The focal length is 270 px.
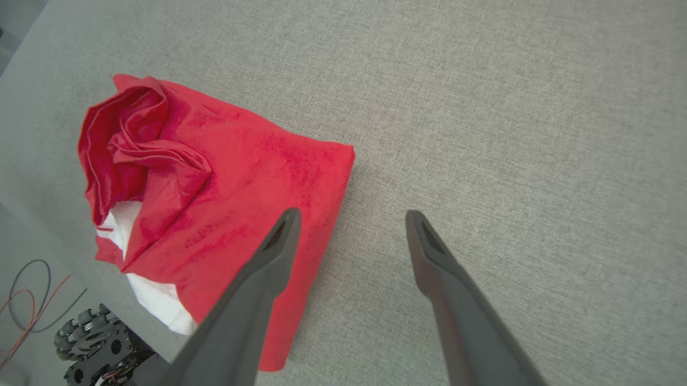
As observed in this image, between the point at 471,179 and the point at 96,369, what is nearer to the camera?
the point at 471,179

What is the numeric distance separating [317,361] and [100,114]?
0.22 metres

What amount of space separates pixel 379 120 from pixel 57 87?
1.328 feet

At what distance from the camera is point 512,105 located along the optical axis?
17.2cm

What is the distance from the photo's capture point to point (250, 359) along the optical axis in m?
0.06

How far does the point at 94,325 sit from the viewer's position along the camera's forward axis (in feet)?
1.43

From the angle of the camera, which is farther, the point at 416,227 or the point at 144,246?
the point at 144,246

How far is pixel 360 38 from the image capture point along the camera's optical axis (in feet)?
0.69

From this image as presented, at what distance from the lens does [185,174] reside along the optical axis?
17.0cm

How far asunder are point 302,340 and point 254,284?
5.17 inches

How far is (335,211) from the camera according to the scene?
0.15 metres

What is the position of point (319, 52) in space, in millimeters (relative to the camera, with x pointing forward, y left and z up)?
(215, 19, 114)

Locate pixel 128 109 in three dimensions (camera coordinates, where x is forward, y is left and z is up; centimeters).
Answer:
(17.8, 14.8, 5.7)

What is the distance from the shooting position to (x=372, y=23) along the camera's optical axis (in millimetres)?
210

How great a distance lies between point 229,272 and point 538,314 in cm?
18.4

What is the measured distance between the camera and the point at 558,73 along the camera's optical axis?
6.72 inches

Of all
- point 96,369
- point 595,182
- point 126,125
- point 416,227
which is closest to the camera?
point 416,227

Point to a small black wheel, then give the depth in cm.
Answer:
(92, 342), 44.0 cm
